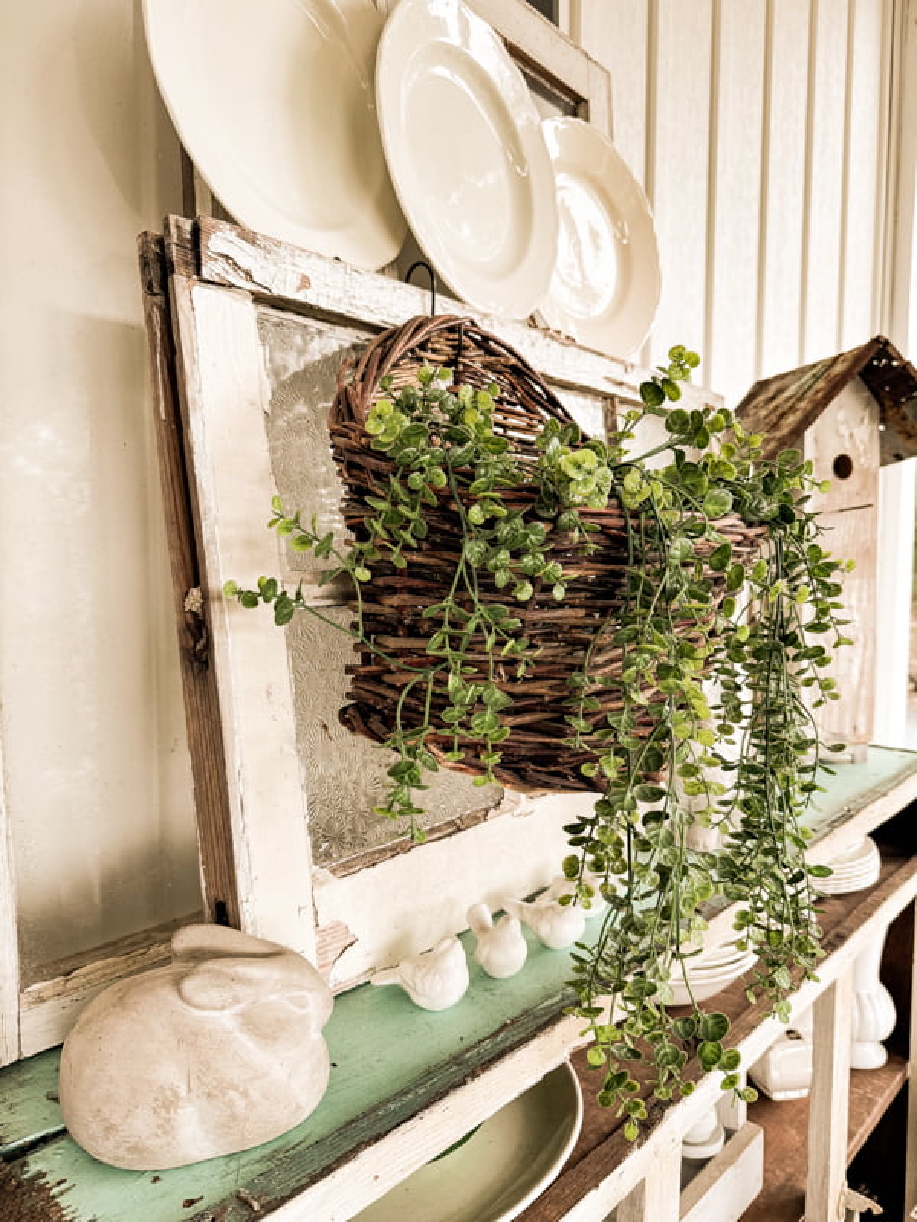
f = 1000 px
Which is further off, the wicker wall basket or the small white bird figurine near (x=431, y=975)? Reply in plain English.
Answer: When the wicker wall basket and the small white bird figurine near (x=431, y=975) are compared by camera distance, the farther is the small white bird figurine.
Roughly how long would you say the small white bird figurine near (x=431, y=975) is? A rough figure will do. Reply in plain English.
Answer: The longest measurement of the small white bird figurine near (x=431, y=975) is around 72 millimeters.
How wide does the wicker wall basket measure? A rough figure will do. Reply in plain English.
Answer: Edge to edge, the wicker wall basket spans 314 millimeters.
